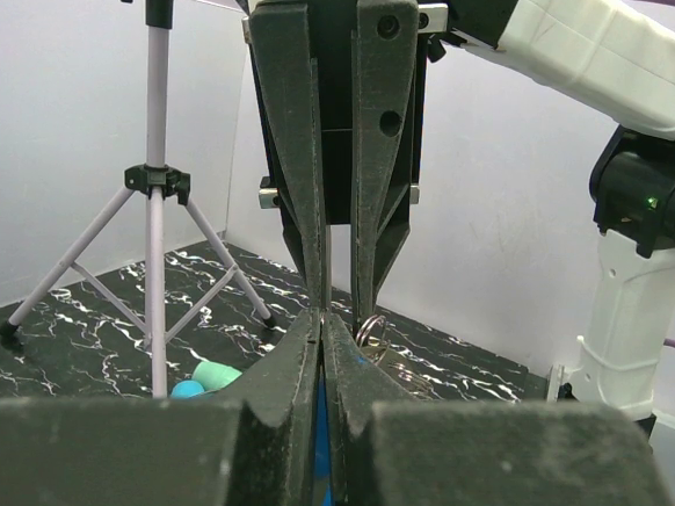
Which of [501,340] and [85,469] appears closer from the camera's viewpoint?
[85,469]

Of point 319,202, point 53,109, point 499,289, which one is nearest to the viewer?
point 319,202

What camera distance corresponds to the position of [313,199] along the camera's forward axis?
0.558 feet

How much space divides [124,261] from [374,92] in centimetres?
79.2

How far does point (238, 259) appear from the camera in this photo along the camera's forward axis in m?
0.95

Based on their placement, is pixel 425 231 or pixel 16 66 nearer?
pixel 16 66

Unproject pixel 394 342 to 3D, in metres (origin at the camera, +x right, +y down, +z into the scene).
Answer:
(0.097, 0.152, 0.768)

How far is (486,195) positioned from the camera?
2.513ft

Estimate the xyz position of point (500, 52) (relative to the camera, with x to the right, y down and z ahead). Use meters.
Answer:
(0.097, -0.119, 0.275)

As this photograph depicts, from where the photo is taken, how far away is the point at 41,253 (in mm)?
679

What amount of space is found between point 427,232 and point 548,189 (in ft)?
0.69

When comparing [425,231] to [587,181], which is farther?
[425,231]

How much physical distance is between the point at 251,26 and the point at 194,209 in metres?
0.40

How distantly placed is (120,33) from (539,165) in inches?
26.33

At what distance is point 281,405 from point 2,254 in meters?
0.73

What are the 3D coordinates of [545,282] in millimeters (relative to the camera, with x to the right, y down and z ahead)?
(345, 49, 757)

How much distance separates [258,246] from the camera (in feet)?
3.38

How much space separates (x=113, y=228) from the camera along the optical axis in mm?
793

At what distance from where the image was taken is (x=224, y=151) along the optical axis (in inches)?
38.52

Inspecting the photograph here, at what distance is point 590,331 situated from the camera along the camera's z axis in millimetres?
435

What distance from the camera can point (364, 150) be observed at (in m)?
0.17

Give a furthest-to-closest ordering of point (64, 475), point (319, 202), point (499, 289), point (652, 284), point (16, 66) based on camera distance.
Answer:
1. point (499, 289)
2. point (16, 66)
3. point (652, 284)
4. point (319, 202)
5. point (64, 475)

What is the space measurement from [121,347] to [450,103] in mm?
632
